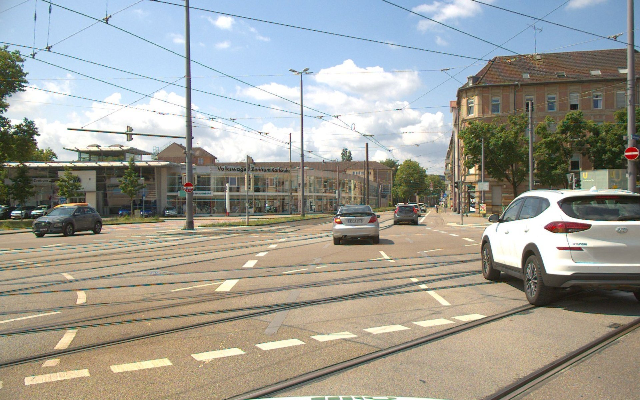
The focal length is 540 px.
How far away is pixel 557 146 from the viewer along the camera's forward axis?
60.7 metres

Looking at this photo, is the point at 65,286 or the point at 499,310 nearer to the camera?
the point at 499,310

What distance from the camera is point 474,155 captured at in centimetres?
5881

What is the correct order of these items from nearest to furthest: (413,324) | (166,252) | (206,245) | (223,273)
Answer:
(413,324), (223,273), (166,252), (206,245)

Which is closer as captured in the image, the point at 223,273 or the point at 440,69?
the point at 223,273

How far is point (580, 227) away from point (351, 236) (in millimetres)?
12186

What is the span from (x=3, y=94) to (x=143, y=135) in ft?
101

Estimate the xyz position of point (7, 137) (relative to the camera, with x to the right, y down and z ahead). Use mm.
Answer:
(-30715, -5459, 52029)

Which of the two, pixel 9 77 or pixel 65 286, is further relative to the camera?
pixel 9 77

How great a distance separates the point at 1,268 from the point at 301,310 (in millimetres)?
9693

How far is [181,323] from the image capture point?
6676 millimetres

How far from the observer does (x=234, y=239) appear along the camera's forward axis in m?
23.0

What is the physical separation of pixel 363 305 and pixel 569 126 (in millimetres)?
57955

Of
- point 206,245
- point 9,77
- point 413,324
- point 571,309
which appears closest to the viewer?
point 413,324

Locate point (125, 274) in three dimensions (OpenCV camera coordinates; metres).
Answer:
(-4.33, 1.60, 11.67)

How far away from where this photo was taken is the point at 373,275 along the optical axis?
11.0 meters

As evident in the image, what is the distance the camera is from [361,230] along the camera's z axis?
736 inches

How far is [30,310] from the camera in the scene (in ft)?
25.1

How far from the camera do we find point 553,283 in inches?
288

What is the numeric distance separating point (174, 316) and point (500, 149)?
183 ft

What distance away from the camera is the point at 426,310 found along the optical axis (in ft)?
23.9

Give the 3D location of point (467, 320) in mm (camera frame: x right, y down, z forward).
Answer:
(1773, 1475, 6731)

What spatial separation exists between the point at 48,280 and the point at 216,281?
352 cm
